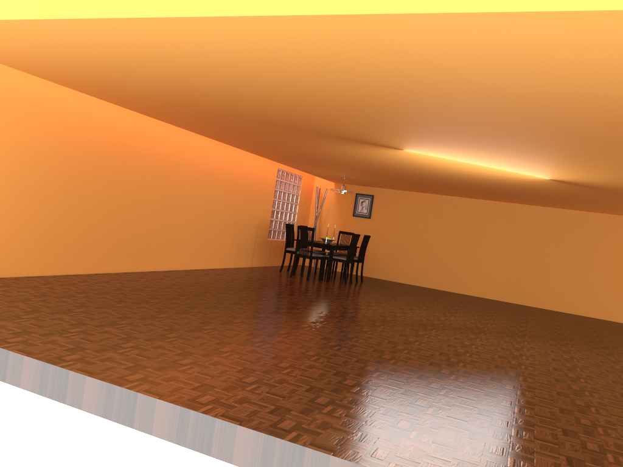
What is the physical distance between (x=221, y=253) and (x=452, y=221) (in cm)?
431

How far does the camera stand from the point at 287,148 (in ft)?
21.1

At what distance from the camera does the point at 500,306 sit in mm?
8440

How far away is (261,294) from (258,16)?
4.11 meters

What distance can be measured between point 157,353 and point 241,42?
1785 mm

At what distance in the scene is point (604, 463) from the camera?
7.94 feet

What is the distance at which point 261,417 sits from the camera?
2.37 m

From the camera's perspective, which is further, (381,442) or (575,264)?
(575,264)

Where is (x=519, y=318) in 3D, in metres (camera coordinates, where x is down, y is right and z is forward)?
(1.15, 2.79, 7.24)

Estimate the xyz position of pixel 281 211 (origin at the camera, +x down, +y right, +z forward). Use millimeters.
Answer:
(-388, -541, 9688)

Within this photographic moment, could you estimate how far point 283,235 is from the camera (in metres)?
9.93

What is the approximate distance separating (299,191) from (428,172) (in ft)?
12.7

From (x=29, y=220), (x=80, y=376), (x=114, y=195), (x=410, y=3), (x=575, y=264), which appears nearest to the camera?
(x=410, y=3)

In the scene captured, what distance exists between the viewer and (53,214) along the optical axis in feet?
17.0

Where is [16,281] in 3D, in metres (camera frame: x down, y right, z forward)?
(0.42, -2.57, 4.69)

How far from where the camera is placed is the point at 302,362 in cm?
340

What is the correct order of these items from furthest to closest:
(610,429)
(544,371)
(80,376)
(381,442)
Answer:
1. (544,371)
2. (610,429)
3. (80,376)
4. (381,442)

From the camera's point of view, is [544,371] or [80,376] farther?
[544,371]

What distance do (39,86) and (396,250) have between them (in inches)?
271

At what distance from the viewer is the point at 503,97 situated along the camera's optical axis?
2.97 metres

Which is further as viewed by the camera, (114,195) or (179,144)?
(179,144)

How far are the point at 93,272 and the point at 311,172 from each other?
14.6 ft

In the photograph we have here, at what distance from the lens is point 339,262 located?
1057 centimetres
